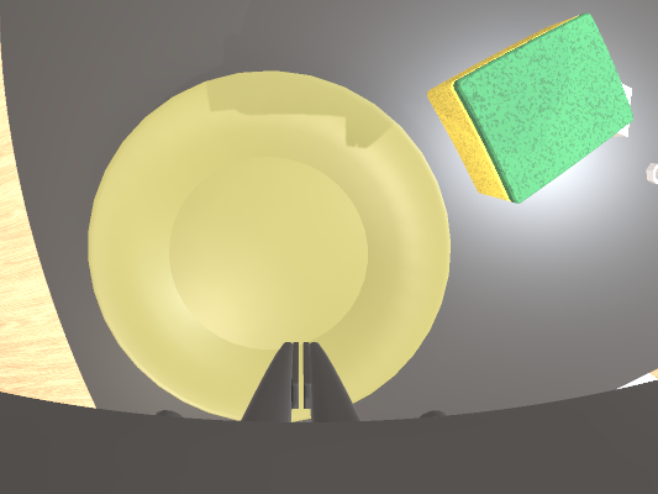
Which one is farther, camera-wise: the sponge @ column 533, row 109 or the plate @ column 267, row 238? Answer in a sentence. The plate sits farther back.
If I drew a straight line from the sponge @ column 533, row 109 to the spot at pixel column 152, row 47, how long would it be? Roughly is fine. Tell me briefly. Around 0.18 m.
How much distance separates the camera from the spot at pixel column 145, row 52? Roughly is fine. Tell me briefly. Estimated at 0.17 m.
Estimate how far the spot at pixel column 324, row 295 lies from the nut @ column 654, row 173 in the physical scene. Roughly is fine. Tell me briefly. Best guess: 0.24 m.
